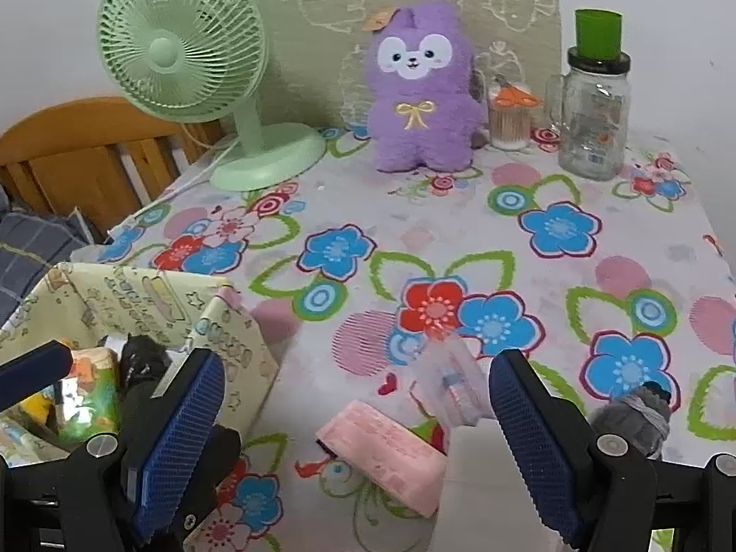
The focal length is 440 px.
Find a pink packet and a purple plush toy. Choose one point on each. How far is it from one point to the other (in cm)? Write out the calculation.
Pink packet: pixel (368, 440), depth ≈ 25.8 cm
Purple plush toy: pixel (424, 118), depth ≈ 48.2 cm
Gap in the image plane ≈ 27.4 cm
Depth gap = 48.2 − 25.8 = 22.4 cm
Straight-line distance = √(gap in the image plane² + depth gap²) = √(27.4² + 22.4²) = 35.4 cm
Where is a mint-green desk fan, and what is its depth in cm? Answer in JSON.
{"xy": [182, 37], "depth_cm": 39.6}
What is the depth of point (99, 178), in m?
0.89
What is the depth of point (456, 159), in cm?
49.4
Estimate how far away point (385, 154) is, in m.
0.52
